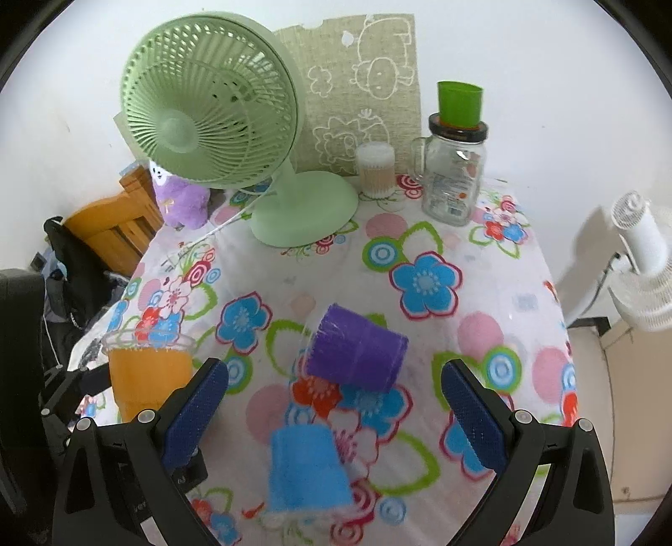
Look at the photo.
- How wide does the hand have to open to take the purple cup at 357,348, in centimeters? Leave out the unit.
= 7.1
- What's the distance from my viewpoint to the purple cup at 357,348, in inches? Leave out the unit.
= 7.6
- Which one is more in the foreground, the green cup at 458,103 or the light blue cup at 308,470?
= light blue cup
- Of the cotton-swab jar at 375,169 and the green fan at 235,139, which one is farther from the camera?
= cotton-swab jar
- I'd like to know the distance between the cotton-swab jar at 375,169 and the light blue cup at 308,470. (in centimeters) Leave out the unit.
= 35.8
